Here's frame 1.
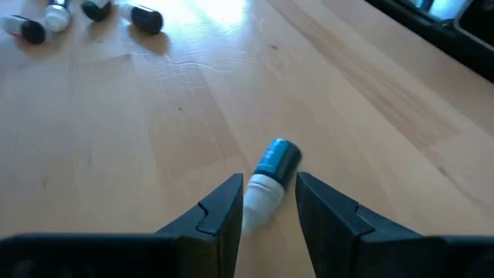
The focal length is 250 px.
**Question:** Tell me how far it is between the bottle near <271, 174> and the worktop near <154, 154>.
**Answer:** ~7.4cm

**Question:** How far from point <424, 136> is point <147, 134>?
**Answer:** ~17.0cm

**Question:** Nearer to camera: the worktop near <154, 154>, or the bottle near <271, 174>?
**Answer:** the bottle

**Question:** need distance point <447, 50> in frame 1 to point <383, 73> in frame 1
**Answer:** ~7.3cm

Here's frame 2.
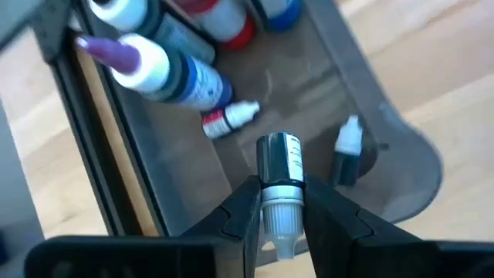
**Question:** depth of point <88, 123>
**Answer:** ~25.5cm

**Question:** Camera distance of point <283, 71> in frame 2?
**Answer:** ~20.2cm

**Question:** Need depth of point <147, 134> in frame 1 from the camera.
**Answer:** ~15.8cm

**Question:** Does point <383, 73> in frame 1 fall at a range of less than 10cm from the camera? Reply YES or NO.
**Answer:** NO

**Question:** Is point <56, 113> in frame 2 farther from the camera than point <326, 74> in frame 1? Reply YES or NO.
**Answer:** YES

